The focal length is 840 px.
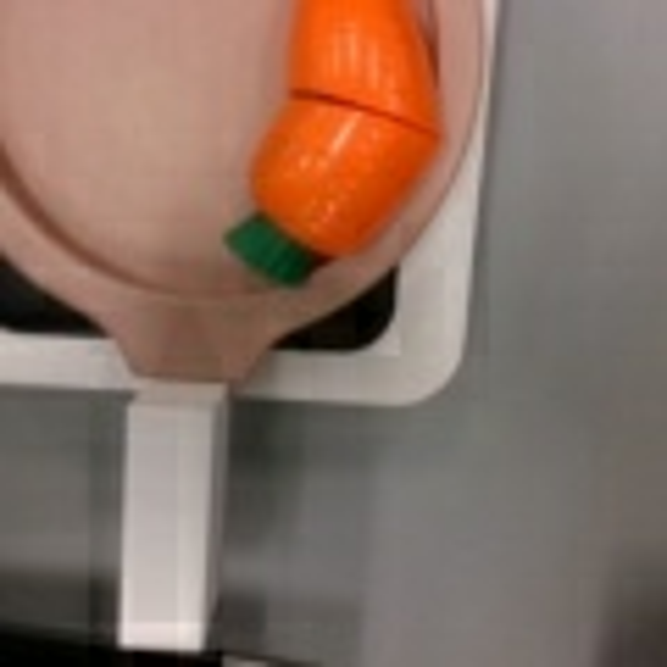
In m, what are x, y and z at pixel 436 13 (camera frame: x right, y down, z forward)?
(0.018, -0.080, 0.198)

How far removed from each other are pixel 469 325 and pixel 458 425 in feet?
0.107

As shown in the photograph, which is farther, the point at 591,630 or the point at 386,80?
the point at 591,630

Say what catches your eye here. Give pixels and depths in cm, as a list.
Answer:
- orange toy carrot (347,141): 17.9 cm
- white handle (169,514): 19.3 cm
- pink plate (125,169): 21.8 cm

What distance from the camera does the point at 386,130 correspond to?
17.9 cm

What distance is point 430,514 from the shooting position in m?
0.274

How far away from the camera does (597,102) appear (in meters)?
0.253

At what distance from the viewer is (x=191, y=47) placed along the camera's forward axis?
21.6 cm

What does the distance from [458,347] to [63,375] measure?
0.355 ft

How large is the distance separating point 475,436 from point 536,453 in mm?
21

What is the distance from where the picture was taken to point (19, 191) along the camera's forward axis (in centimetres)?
21.0

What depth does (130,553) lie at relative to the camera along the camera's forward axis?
19.5cm

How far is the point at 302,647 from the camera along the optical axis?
282 mm

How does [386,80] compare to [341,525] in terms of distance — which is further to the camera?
[341,525]

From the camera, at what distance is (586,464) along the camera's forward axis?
0.894 ft

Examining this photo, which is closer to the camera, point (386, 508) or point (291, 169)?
point (291, 169)

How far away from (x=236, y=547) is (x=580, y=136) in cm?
16.9

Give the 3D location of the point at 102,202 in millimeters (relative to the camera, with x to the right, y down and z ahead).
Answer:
(-66, -40, 218)
